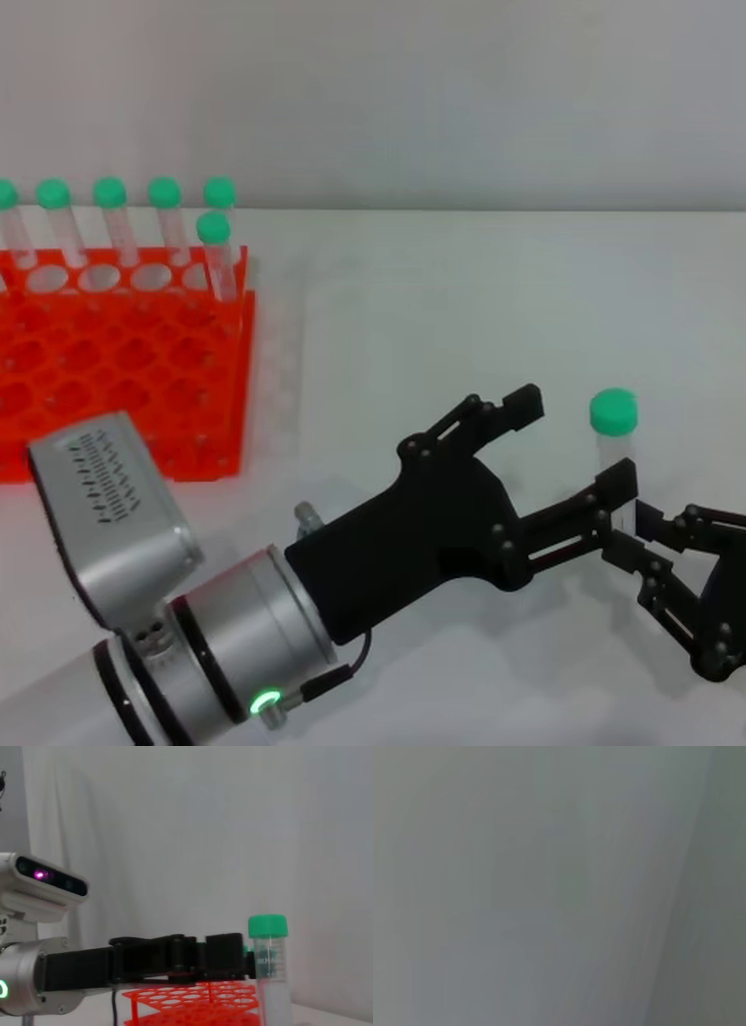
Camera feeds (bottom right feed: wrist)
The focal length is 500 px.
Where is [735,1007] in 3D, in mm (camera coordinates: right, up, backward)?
(204, -142, -599)

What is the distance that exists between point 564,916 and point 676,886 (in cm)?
18.2

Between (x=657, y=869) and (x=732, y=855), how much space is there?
0.087 metres

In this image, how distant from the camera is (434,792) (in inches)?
16.03

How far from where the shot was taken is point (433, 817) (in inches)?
16.24

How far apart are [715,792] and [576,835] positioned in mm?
212

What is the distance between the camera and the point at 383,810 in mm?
386

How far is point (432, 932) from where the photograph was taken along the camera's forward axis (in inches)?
17.30

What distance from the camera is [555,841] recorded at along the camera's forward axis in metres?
0.500

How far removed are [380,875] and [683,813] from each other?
37.0 cm

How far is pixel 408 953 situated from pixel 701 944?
0.363 metres

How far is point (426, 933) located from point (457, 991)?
7.0 centimetres

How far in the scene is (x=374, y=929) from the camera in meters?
0.407

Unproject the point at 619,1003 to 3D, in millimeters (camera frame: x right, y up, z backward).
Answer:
(74, -147, -630)

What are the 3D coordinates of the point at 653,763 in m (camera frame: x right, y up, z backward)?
(0.102, 0.133, -0.559)

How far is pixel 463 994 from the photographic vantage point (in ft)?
1.561

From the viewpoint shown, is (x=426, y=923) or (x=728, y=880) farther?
(x=728, y=880)

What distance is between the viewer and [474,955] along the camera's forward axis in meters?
0.473

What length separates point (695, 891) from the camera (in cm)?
63.6

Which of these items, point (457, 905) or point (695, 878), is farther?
point (695, 878)
